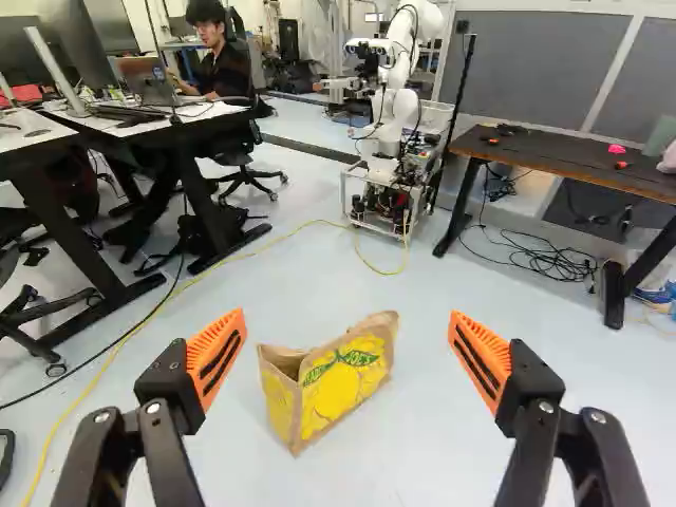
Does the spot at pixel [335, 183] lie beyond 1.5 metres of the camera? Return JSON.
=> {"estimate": true}
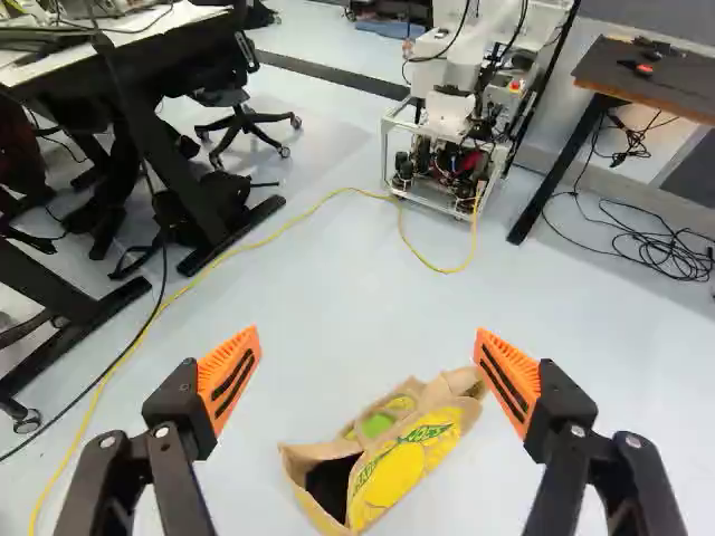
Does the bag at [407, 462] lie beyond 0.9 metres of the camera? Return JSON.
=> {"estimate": false}
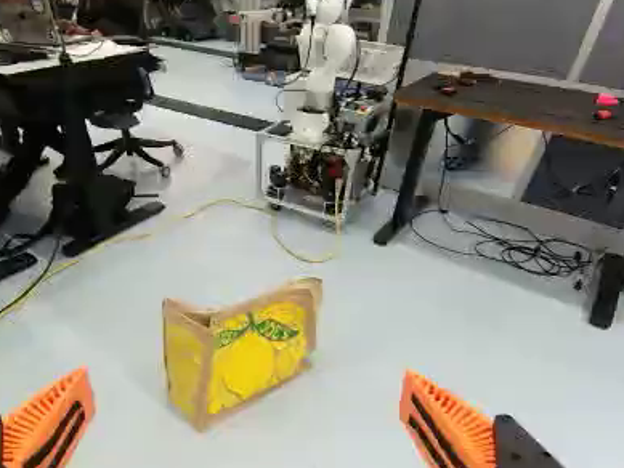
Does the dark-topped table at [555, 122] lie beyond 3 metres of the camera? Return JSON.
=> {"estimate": false}
